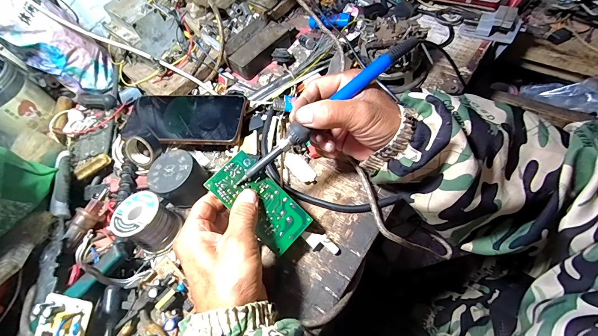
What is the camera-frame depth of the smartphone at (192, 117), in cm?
38.4
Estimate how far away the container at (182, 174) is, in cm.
35.8
